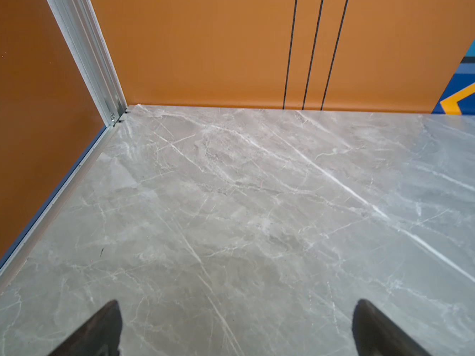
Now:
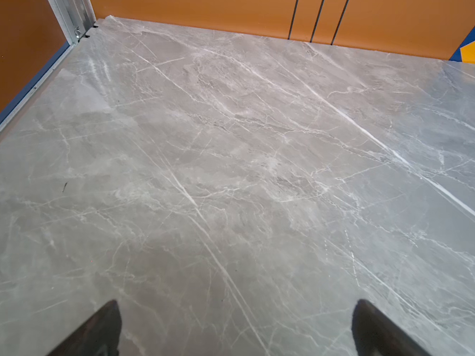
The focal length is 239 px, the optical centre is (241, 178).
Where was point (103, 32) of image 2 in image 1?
[132, 118]
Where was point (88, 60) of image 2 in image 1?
[120, 144]
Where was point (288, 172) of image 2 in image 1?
[279, 231]
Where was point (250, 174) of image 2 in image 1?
[246, 233]
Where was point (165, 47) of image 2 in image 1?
[181, 127]
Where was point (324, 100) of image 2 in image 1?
[312, 162]
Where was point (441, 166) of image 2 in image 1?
[418, 217]
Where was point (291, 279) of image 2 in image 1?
[279, 327]
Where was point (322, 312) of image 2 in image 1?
out of view
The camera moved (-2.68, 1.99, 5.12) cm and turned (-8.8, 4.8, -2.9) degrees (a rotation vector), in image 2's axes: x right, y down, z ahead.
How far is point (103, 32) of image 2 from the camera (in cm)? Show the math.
In image 1: (132, 118)
Lens distortion: small, but non-square pixels can throw off triangulation
Depth ≈ 34.5 cm
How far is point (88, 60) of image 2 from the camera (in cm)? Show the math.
In image 1: (120, 144)
Lens distortion: small, but non-square pixels can throw off triangulation
Depth ≈ 30.2 cm
